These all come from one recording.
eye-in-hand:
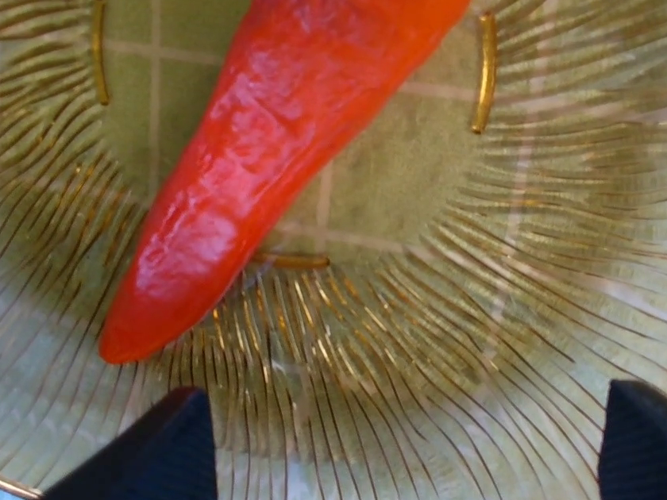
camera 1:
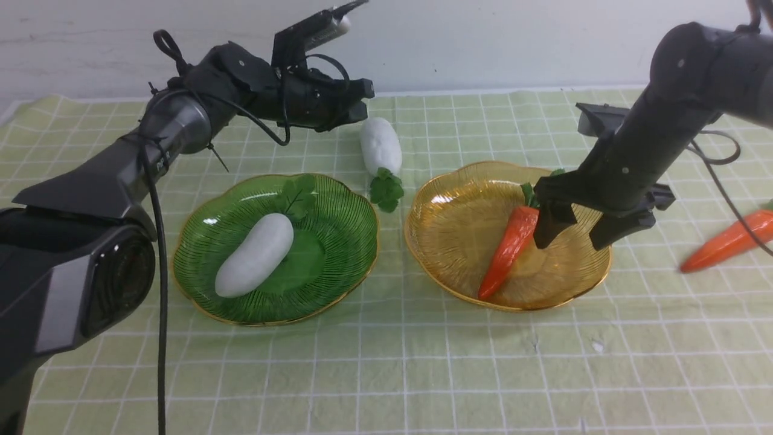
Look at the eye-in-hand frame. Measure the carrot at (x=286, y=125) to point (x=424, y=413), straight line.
3.3 inches

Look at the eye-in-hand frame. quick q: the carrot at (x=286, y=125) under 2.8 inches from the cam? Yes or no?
no

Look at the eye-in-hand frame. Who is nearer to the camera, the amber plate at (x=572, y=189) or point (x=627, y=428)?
point (x=627, y=428)

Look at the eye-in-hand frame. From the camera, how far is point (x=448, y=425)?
7.2 inches

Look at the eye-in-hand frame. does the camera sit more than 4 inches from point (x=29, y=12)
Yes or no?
yes

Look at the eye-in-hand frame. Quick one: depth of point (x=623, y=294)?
6.2 inches

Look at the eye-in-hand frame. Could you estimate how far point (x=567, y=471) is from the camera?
7.0 inches

